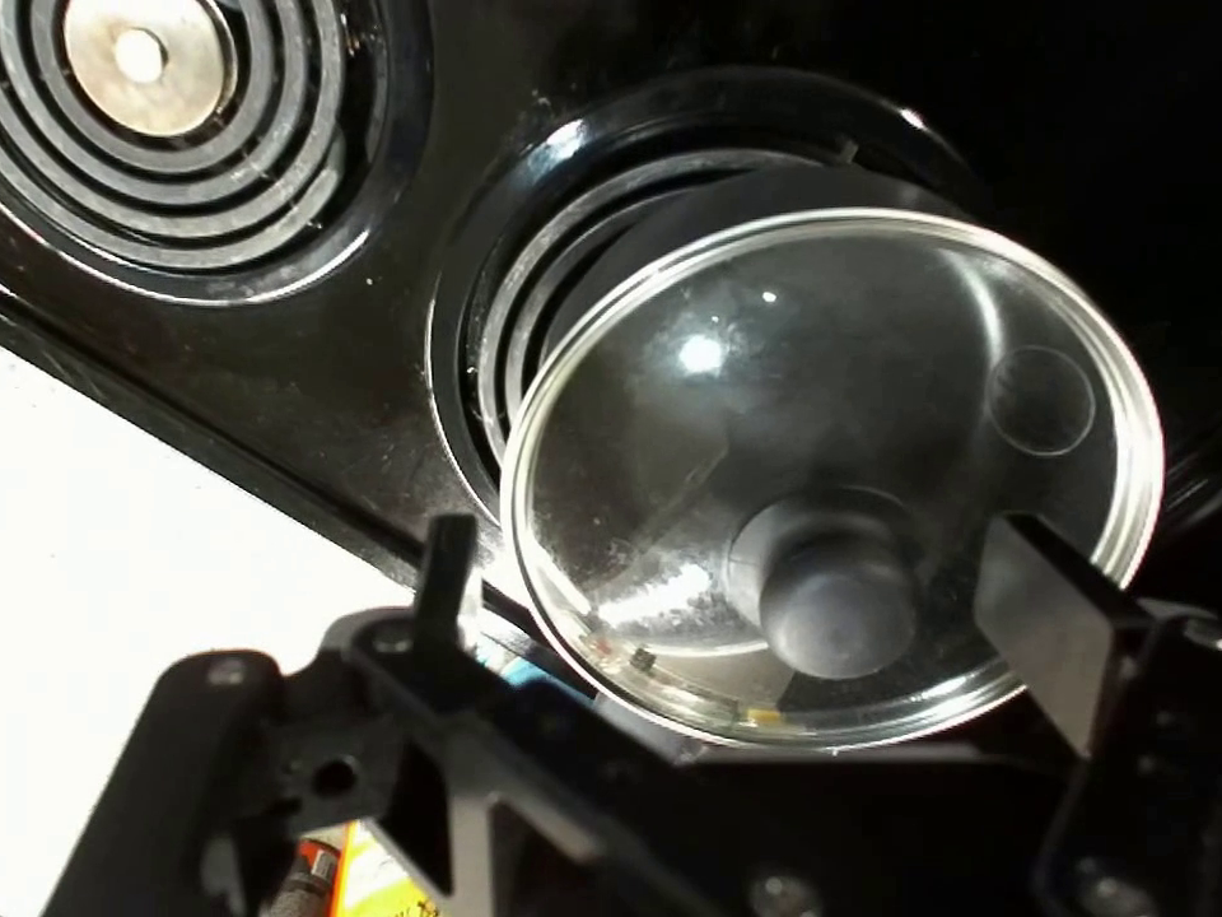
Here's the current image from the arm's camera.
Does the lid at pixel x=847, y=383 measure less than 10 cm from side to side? No
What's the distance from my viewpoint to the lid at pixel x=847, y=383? 0.27 m
